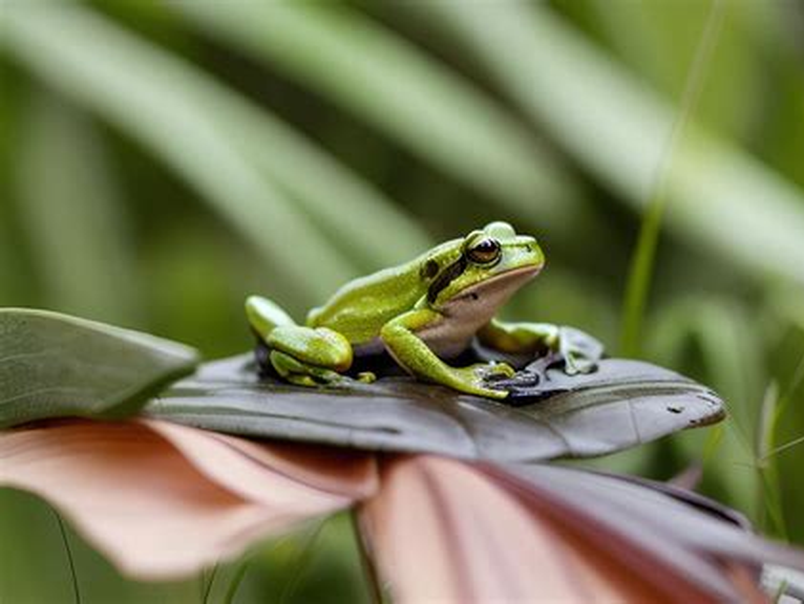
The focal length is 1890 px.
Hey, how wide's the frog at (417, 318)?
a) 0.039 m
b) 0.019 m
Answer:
b) 0.019 m
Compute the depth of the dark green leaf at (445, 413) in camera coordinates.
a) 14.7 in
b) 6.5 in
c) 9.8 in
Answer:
c) 9.8 in
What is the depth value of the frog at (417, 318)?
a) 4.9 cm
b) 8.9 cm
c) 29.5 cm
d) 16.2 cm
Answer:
c) 29.5 cm
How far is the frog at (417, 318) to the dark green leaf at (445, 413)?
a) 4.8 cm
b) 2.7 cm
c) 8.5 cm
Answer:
a) 4.8 cm
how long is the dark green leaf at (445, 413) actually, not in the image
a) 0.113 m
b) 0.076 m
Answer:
b) 0.076 m
